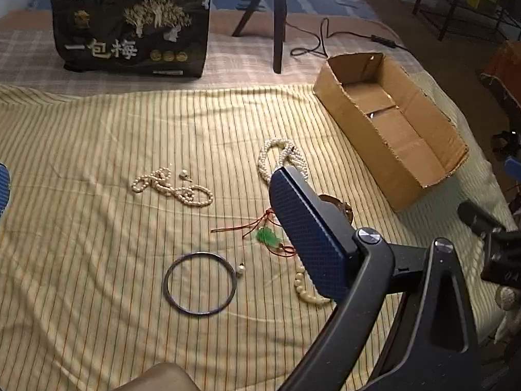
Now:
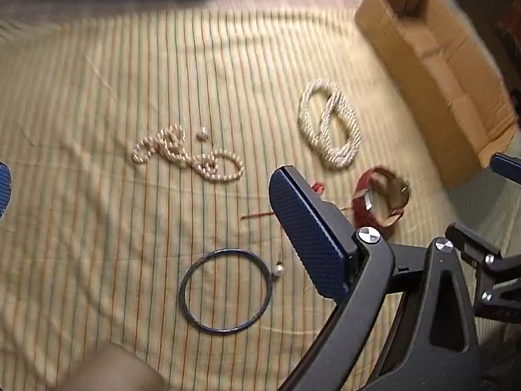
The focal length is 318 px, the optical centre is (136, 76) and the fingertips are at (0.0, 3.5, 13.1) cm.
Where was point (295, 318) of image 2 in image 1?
[258, 308]
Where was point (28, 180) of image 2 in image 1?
[55, 200]
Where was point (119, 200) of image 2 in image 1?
[122, 216]
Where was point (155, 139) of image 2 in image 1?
[149, 176]
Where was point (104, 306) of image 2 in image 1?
[106, 290]
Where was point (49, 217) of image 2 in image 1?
[69, 226]
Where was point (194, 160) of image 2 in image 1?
[177, 191]
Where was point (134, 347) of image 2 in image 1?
[127, 322]
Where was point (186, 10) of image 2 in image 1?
[176, 89]
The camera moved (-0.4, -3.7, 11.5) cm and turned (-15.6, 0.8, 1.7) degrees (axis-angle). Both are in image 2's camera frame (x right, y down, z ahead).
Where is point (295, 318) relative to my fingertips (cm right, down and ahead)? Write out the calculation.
Match in image 1: (258, 308)
Lens distortion: too large to triangulate
Depth by eye: about 16.9 cm
Right of the camera: about 12.4 cm
Down from the camera: about 18.9 cm
From the fingertips = (right, down, depth) - fingertips = (12.4, 18.9, 16.9) - (0.0, 3.5, 13.1) = (12.4, 15.4, 3.8) cm
Between the fingers? no
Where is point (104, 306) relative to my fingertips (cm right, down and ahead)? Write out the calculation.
Match in image 1: (106, 290)
Lens distortion: significant, but it mostly cancels in the depth
Corrected for the turn = (106, 290) rotated by (15.6, -0.8, -1.7) degrees = (110, 182)
Parallax in y = 182 - 306 = -124 px
Pixels from centre = 182 - 76 = 106 px
Depth = (focal length * move down - pixels from centre * move ahead) / parallax = (318 * (-3.7) - 106 * 11.5) / (-124) = (-1176.6 - 1219) / (-124) = -2395.6 / (-124) = 19.3 cm
Right of the camera: about -2.5 cm
Down from the camera: about 17.4 cm
From the fingertips = (right, down, depth) - fingertips = (-2.5, 17.4, 19.3) - (0.0, 3.5, 13.1) = (-2.5, 13.9, 6.2) cm
Between the fingers? no
